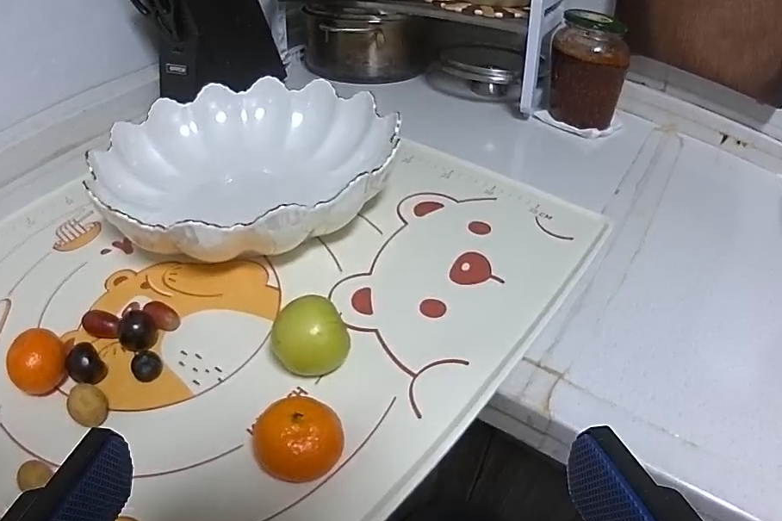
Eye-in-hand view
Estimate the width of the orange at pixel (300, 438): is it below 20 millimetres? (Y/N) N
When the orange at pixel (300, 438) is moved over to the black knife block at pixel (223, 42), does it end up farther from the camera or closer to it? Farther
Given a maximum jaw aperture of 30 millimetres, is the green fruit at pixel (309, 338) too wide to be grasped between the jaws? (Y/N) Y
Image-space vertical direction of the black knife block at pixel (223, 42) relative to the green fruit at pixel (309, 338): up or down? Up
